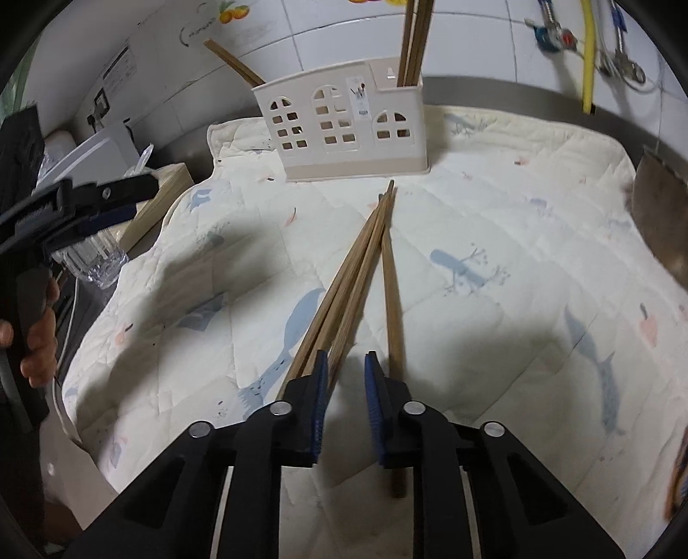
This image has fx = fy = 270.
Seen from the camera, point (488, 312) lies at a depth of 0.145 metres.
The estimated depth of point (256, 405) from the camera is 0.138 metres.
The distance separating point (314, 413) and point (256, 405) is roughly 0.075 metres.
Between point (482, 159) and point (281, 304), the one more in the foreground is point (281, 304).
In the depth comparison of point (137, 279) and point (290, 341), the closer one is point (290, 341).
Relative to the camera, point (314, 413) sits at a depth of 0.080 metres.
